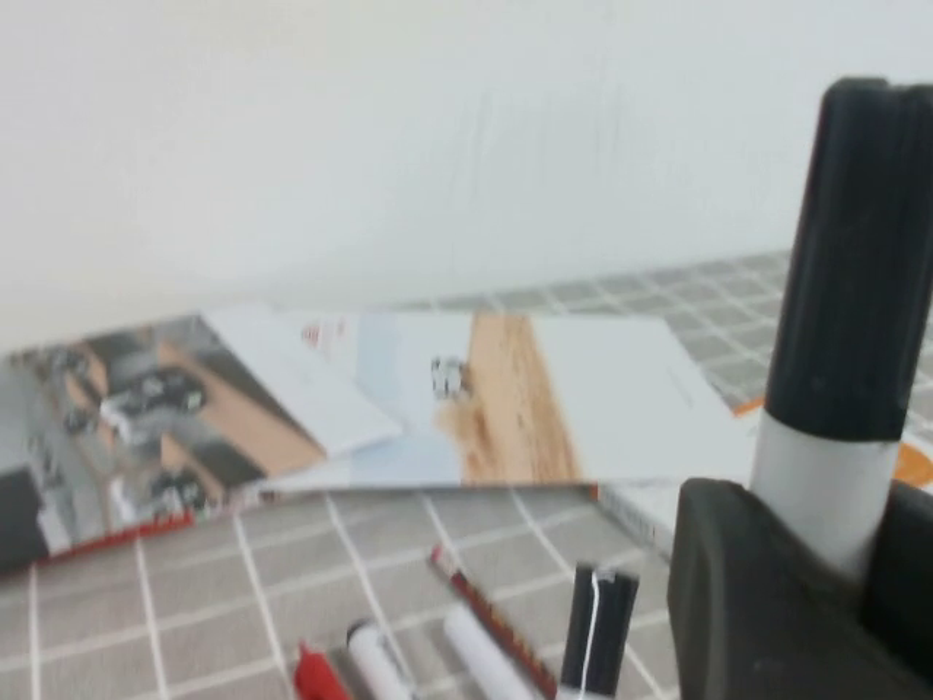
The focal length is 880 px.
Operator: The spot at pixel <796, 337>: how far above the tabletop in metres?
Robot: 0.260 metres
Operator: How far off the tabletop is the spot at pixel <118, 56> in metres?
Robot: 0.194 metres
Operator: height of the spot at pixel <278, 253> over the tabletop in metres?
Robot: 0.054 metres
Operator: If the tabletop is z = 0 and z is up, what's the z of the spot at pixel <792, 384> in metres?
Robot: 0.255 metres
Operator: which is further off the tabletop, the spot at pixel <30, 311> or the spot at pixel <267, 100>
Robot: the spot at pixel <267, 100>
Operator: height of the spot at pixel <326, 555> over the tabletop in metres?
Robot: 0.000 metres
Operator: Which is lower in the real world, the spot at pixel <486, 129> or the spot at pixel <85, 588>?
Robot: the spot at pixel <85, 588>
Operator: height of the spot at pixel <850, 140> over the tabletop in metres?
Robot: 0.281 metres
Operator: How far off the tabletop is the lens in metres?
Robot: 0.303 metres
